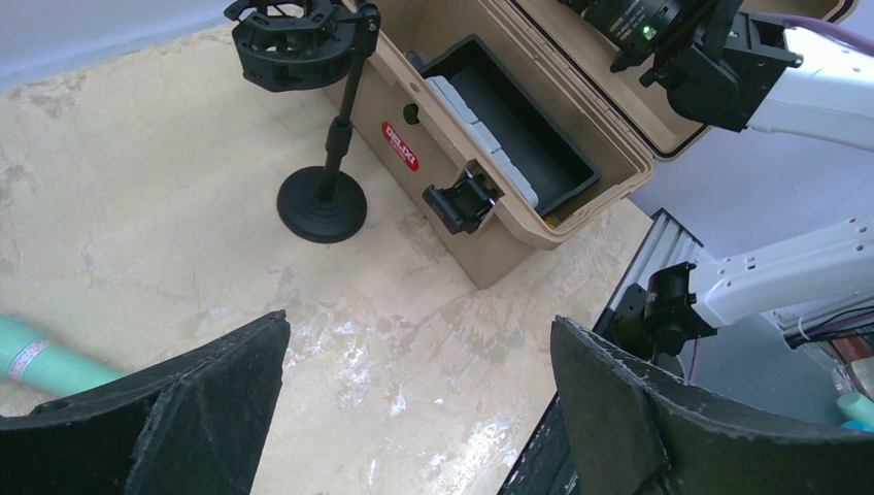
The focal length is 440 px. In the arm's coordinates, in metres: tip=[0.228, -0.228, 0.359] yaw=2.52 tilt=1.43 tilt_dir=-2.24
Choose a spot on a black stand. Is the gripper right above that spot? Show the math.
Black stand: at (323, 201)
Where the gripper would land: (318, 464)
Offset right in the picture ≈ -0.041 m
Offset up in the picture ≈ 0.291 m
Picture right, in the arm's axes = (cos(yaw), sin(yaw)) = (cos(2.52), sin(2.52)) = (-0.813, 0.582)
Picture up, in the arm's axes = (-sin(yaw), cos(yaw)) = (-0.582, -0.813)
Move = offset right × picture right + offset up × picture up = -0.041 × (-0.813, 0.582) + 0.291 × (-0.582, -0.813) = (-0.136, -0.260) m
Target = tip + move = (0.228, -0.228) + (-0.136, -0.260) = (0.092, -0.488) m
Length of the move = √((-0.136)² + (-0.260)²) = 0.293 m
Lined up (within 0.02 m)? 0.293 ≥ 0.02, so no
